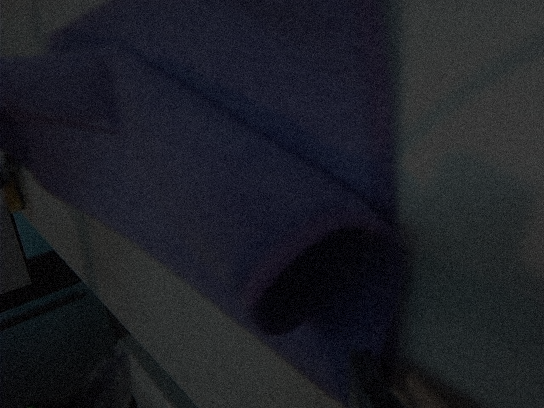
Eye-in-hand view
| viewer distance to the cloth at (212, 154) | 0.138 meters. |
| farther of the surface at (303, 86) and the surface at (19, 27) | The surface at (19, 27). |
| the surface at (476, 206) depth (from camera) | 0.083 meters. |
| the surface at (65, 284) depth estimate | 2.930 meters. |
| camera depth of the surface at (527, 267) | 0.078 meters. |
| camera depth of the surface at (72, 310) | 3.205 meters. |
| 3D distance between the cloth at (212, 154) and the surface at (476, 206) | 0.088 meters. |
